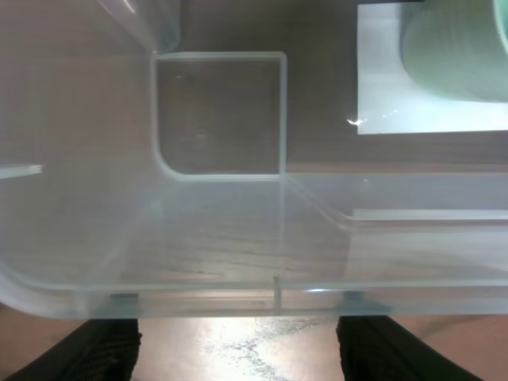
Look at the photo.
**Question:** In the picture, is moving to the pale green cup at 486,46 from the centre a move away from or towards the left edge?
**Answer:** away from

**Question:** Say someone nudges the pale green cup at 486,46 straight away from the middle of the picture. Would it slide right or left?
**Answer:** right

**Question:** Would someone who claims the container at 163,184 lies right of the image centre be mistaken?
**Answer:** yes

